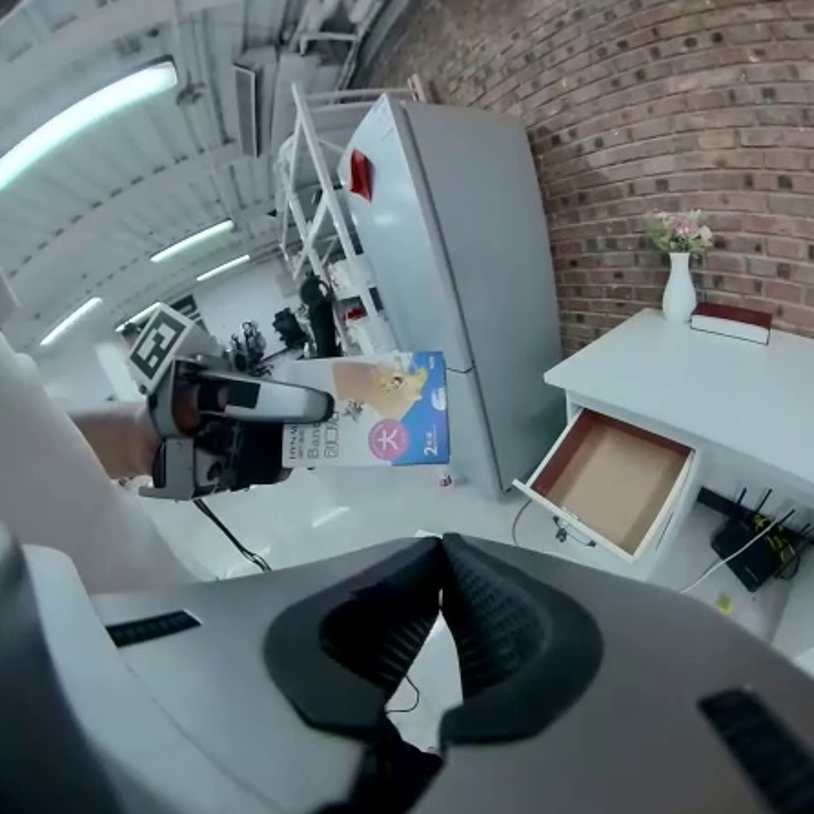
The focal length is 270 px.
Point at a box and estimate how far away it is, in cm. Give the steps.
Location: (388, 417)
Edges: (361, 358), (366, 465)
Apparent size = sqrt((366 - 361)^2 + (465 - 358)^2) = 107 px
True size: about 8.2 cm
Distance from the camera = focal length * true size / apparent size = 270 * 8.2 / 107 = 20.7 cm
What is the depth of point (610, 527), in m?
0.56
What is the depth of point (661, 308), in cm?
82.2
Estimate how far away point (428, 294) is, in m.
0.89
